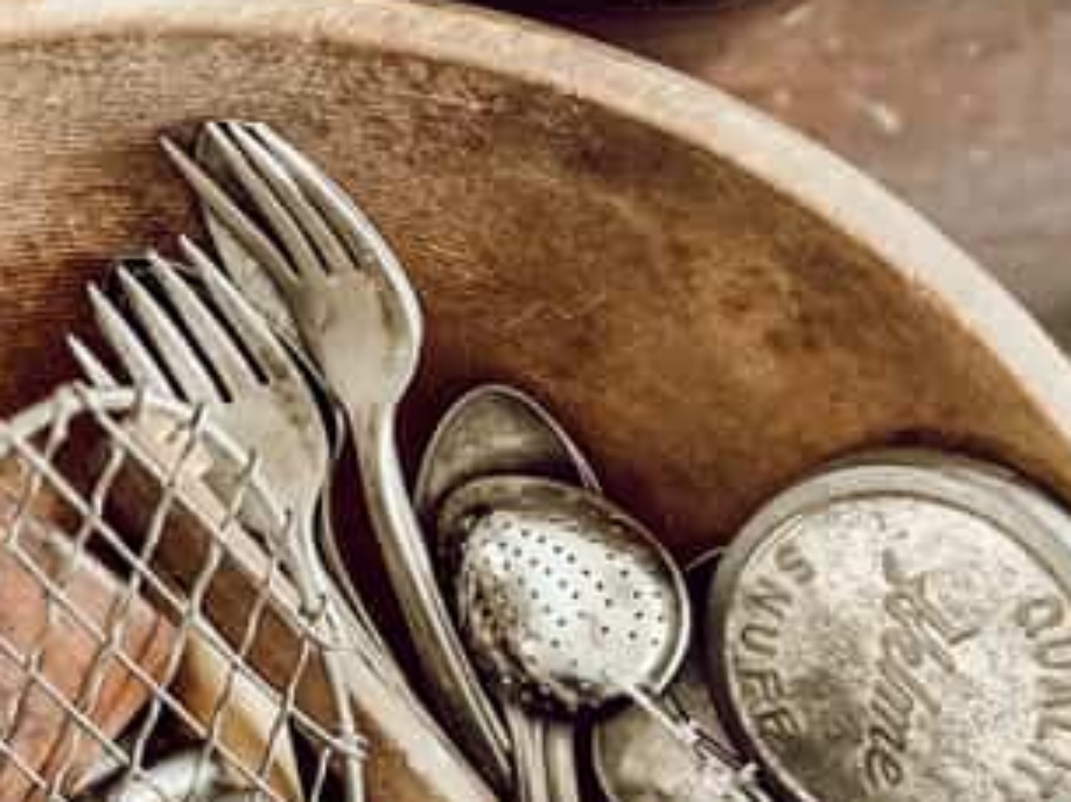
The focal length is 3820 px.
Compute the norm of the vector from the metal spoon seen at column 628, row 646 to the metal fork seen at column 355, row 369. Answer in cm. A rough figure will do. 6 cm.
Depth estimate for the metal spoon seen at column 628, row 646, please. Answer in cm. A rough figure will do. 62 cm.
